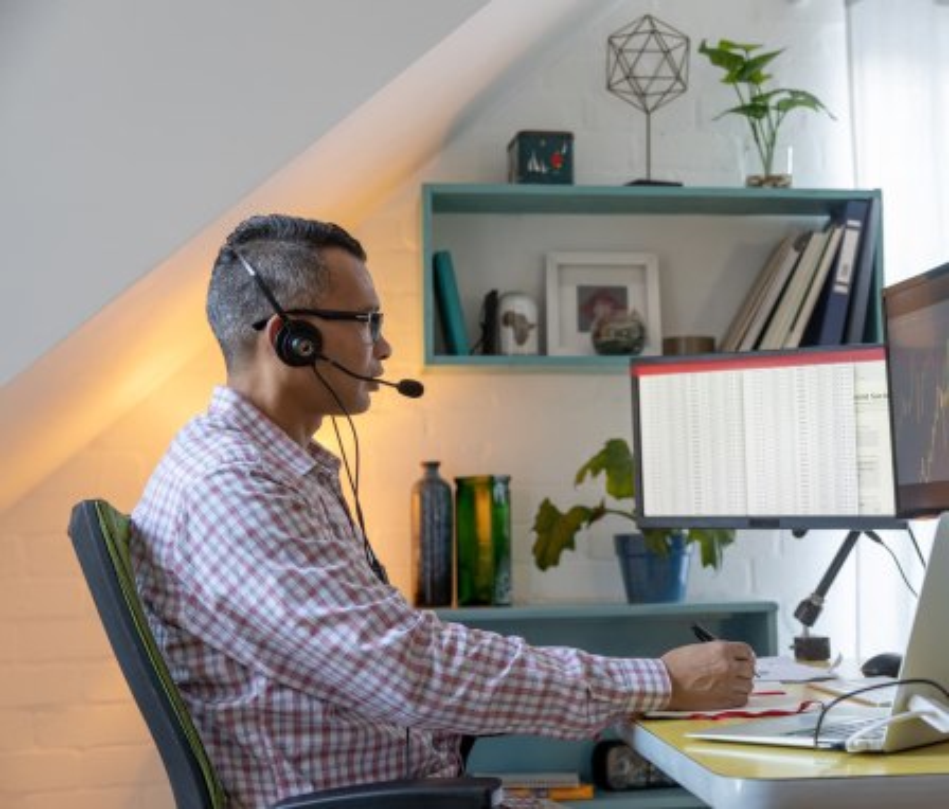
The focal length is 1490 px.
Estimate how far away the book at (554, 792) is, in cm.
285.0
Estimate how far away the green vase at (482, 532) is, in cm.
294.9
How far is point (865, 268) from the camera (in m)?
3.111
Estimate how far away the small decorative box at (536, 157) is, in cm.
307.6
